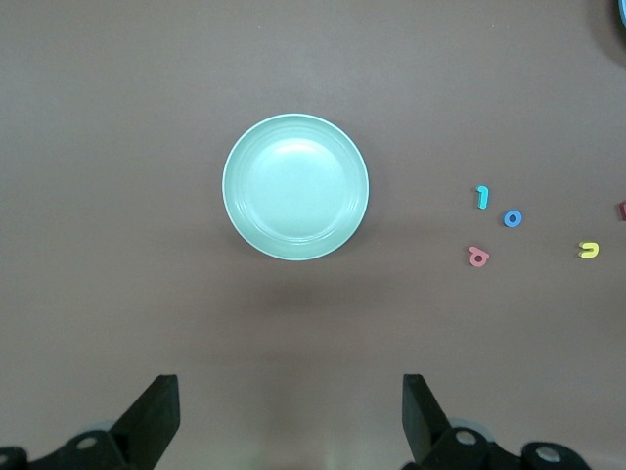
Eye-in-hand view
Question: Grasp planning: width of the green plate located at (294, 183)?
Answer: 19.7 cm

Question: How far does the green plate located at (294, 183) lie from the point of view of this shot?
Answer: 53.0 cm

